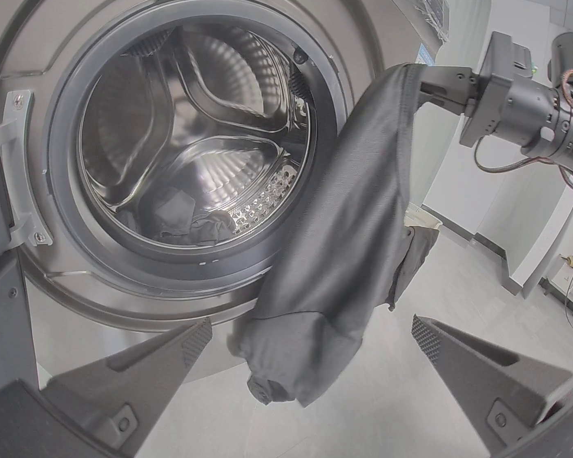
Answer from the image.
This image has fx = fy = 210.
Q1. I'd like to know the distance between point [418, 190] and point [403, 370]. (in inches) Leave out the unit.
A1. 77.0

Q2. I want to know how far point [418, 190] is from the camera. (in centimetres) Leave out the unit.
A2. 194.4

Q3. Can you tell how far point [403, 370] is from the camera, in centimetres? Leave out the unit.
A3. 50.5

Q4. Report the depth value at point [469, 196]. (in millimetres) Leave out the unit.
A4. 1721

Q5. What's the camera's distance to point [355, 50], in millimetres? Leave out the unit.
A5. 181

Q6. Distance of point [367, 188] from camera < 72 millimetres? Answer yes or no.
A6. No.

